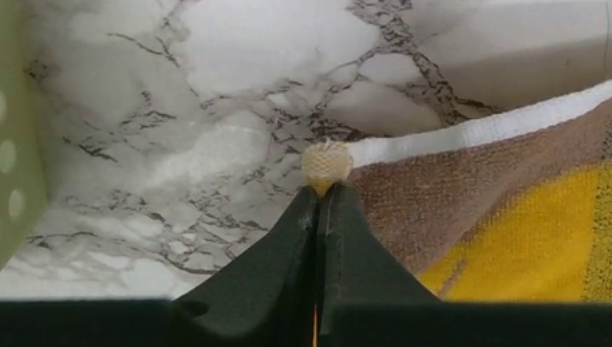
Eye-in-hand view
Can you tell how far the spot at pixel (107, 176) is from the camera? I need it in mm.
193 mm or so.
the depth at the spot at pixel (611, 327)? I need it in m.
0.032 m.
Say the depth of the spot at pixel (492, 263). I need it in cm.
Roughly 19.6 cm from the viewpoint.
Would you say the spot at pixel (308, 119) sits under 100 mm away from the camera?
no
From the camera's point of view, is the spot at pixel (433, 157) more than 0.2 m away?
no
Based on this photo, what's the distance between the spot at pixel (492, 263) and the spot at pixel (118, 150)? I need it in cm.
Approximately 12.9 cm.
